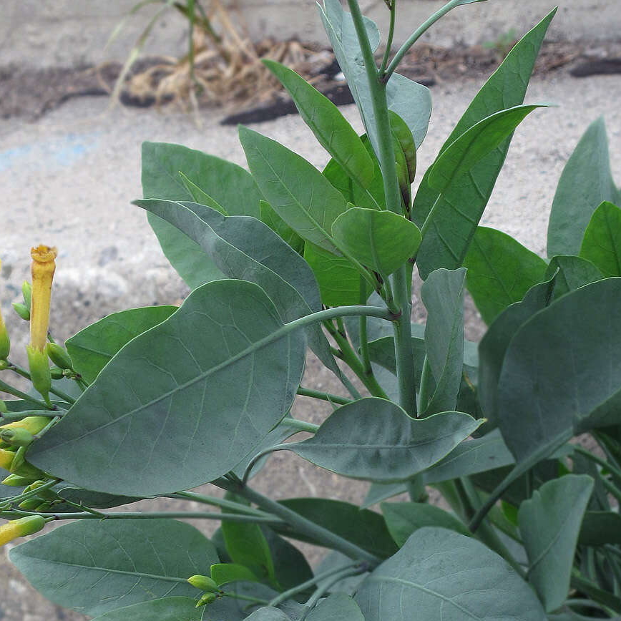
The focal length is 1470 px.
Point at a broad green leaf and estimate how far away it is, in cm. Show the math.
Location: (180, 395)
Opposite edges: (59, 475), (302, 332)
Span in the image = √((302 - 59)² + (475 - 332)²) = 282 px
Real span ≈ 6.6 cm
Distance from the camera = focal length · real span / span in the image = 1470 · 6.6 / 282 = 34.4 cm
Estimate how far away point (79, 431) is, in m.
0.336
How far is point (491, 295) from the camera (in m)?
0.461
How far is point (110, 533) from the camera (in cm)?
42.4
